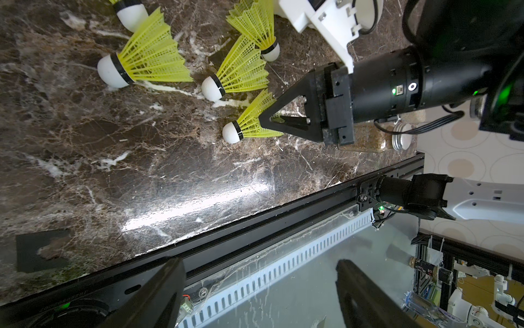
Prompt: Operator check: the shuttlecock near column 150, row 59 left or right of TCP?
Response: Left, no doubt.

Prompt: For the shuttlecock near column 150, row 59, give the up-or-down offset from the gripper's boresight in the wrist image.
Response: I'd say 92 millimeters up.

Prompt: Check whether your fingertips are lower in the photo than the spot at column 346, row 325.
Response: No.

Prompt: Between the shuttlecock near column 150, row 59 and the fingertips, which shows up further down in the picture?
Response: In the picture, the fingertips appear further down.

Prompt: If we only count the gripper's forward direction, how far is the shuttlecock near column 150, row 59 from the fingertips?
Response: Approximately 129 millimeters.

